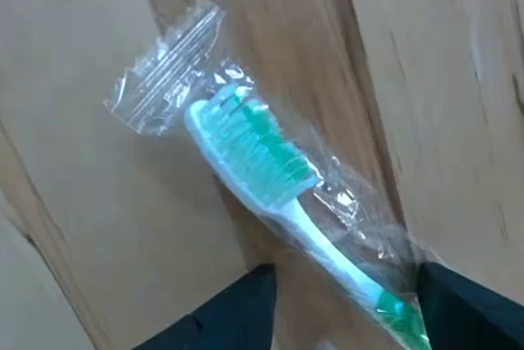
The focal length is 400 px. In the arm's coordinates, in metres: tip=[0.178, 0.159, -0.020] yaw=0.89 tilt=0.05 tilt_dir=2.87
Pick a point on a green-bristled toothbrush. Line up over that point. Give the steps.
Green-bristled toothbrush: at (265, 171)
Where the gripper would land: (354, 274)
Gap right in the picture ≈ -0.021 m
Gap up in the picture ≈ 0.033 m
Picture right, in the arm's axes = (cos(yaw), sin(yaw)) = (cos(0.89), sin(0.89)) = (0.629, 0.777)
Picture up, in the arm's axes = (-sin(yaw), cos(yaw)) = (-0.777, 0.629)
Move = gap right · picture right + gap up · picture up = -0.021 · (0.629, 0.777) + 0.033 · (-0.777, 0.629) = (-0.039, 0.004) m
Goal = tip + move = (0.178, 0.159) + (-0.039, 0.004) = (0.139, 0.163) m
Distance to move = √((-0.039)² + 0.004²) = 0.039 m
Already lined up (within 0.02 m)? 0.039 ≥ 0.02, so no
